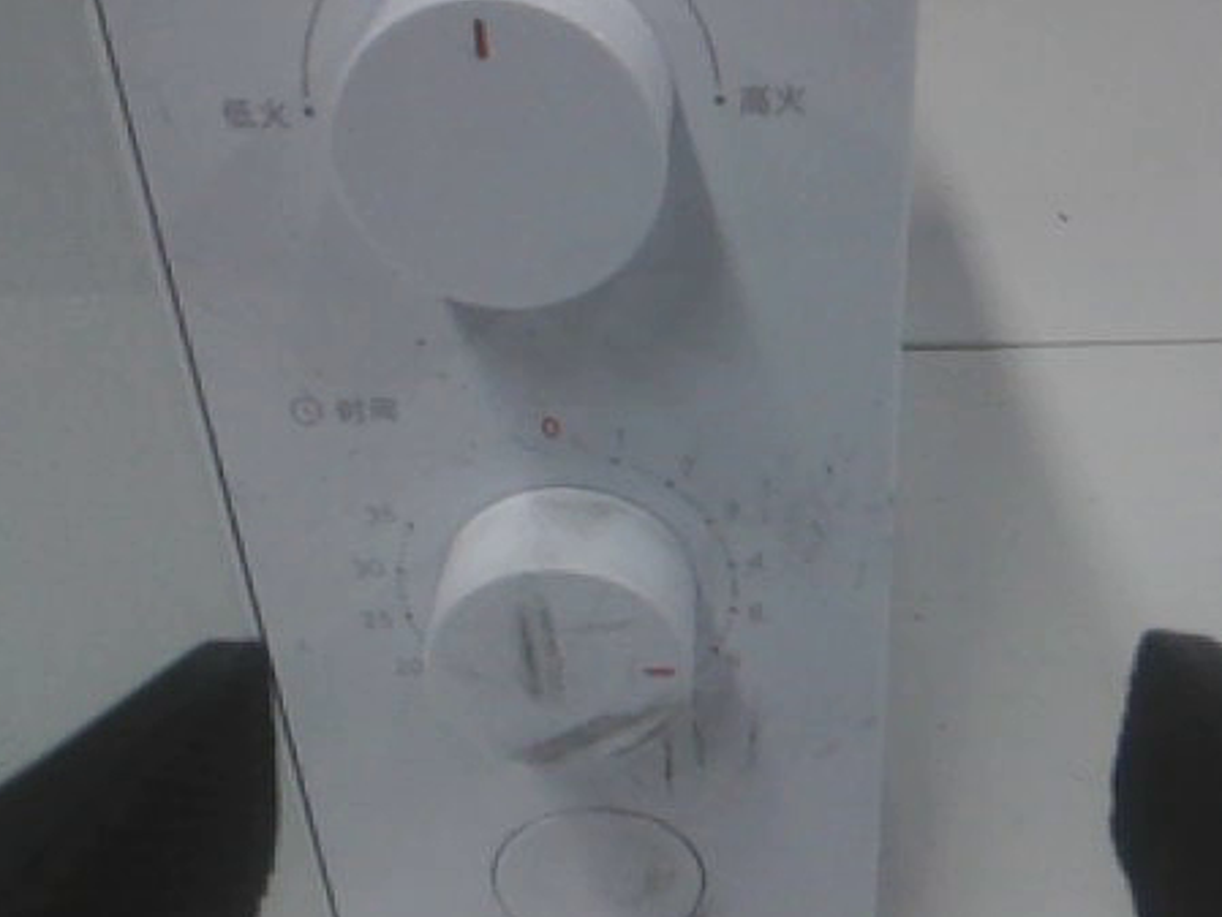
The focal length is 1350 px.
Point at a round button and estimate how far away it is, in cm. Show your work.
Position in the image: (591, 880)
Edge pixels: (493, 878), (703, 878)
Apparent size = 703 - 493 = 210 px
Real size ~ 3.5 cm
Distance = focal length * real size / apparent size = 1350 * 3.5 / 210 = 22.5 cm
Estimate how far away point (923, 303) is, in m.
0.492
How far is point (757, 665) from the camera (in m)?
0.203
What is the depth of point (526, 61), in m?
0.139
